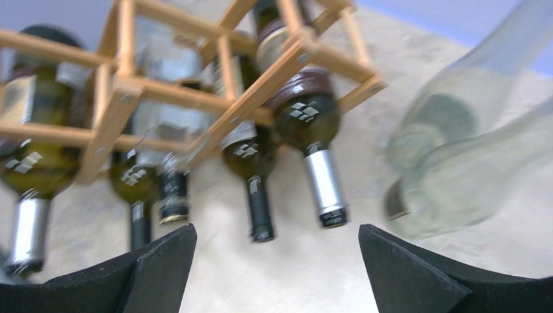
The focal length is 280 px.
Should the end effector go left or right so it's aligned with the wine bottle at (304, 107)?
right
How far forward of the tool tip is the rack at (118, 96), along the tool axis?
123 millimetres
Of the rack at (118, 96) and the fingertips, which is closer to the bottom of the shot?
the fingertips
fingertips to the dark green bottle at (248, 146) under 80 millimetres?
no
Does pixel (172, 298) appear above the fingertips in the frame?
no
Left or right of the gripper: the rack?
left
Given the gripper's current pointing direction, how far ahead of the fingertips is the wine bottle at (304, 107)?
154 millimetres
